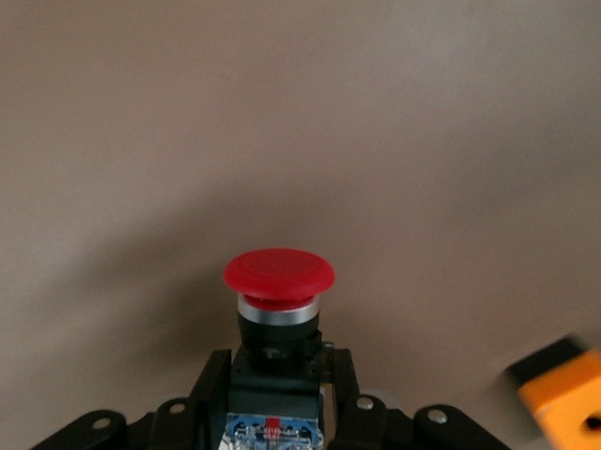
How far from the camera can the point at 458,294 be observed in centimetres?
38.9

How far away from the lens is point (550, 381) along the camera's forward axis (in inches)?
14.02

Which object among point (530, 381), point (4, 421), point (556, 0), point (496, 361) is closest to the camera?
point (556, 0)

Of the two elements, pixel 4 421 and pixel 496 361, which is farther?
pixel 4 421

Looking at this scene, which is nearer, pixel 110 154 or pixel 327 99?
pixel 327 99

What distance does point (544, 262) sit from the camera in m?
0.376

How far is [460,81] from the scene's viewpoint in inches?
13.70

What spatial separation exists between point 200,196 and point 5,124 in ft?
0.639

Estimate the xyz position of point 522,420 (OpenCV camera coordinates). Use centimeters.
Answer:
(22.8, 20.1, 41.1)

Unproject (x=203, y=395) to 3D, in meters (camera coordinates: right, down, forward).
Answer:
(-0.030, 0.053, 0.126)

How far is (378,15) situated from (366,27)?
0.014m

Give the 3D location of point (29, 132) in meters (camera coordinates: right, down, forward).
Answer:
(-0.255, -0.087, 0.383)

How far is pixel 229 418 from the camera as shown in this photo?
0.486 feet

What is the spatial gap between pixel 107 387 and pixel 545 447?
46.5 centimetres

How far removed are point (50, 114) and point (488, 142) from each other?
0.401 meters

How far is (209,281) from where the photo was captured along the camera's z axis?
0.403 m

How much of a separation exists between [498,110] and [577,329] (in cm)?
22.8

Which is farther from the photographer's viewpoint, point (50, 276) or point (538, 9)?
point (50, 276)

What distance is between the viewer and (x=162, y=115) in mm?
372

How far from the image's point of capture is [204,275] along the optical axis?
0.402 metres

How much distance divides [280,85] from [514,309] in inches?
12.08

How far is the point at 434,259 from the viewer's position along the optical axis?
0.384 metres

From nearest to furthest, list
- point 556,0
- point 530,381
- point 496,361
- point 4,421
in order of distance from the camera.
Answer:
point 556,0, point 530,381, point 496,361, point 4,421
